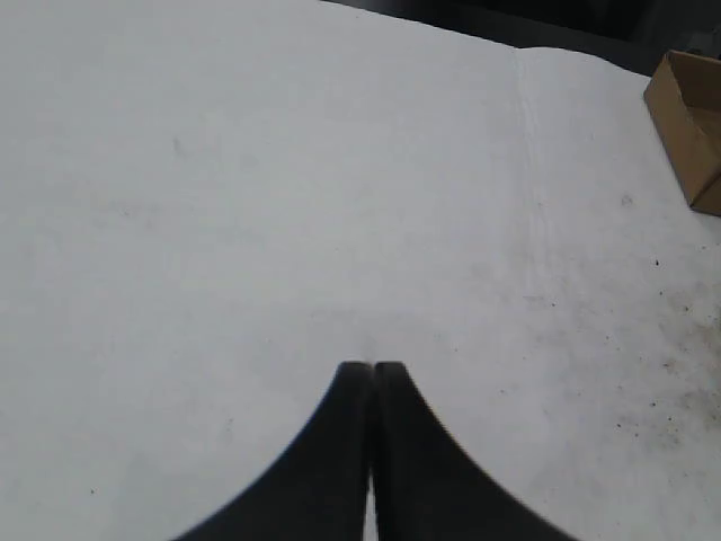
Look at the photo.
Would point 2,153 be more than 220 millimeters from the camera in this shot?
yes

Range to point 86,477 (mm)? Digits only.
189

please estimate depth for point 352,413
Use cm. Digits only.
9.3

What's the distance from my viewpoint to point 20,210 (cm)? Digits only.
26.3

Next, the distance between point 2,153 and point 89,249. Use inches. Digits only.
3.3

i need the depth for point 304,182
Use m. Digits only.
0.316

